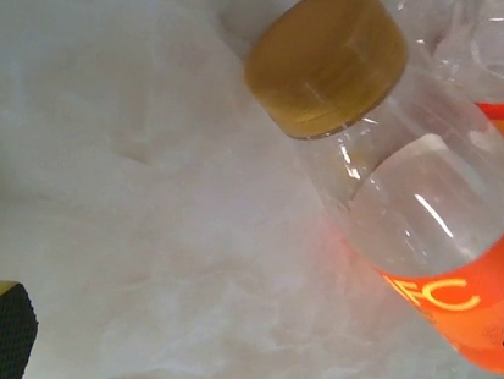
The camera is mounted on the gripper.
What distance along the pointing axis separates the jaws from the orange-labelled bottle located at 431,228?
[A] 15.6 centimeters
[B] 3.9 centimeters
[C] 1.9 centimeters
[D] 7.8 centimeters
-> B
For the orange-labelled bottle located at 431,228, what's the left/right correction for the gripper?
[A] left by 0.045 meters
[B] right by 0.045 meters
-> B
